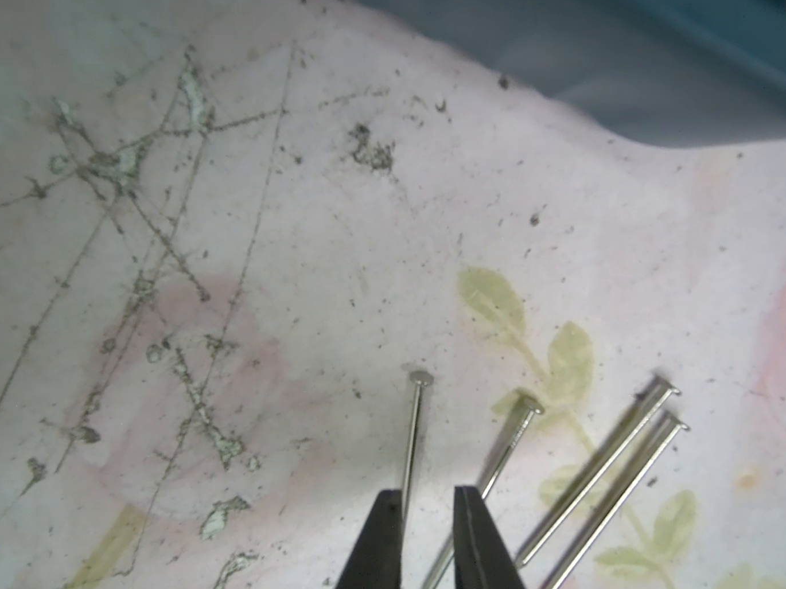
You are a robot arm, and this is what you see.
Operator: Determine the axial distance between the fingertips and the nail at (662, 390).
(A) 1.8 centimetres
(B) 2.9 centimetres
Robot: (B) 2.9 centimetres
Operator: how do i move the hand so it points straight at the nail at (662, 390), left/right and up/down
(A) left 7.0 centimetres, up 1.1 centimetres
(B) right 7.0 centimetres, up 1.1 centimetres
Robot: (B) right 7.0 centimetres, up 1.1 centimetres
